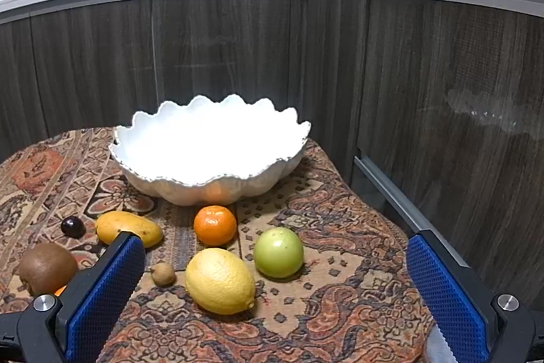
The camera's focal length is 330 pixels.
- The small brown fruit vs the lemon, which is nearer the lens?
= lemon
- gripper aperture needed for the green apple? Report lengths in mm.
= 46
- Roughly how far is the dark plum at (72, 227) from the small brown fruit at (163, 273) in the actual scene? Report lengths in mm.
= 141
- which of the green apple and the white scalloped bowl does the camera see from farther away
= white scalloped bowl
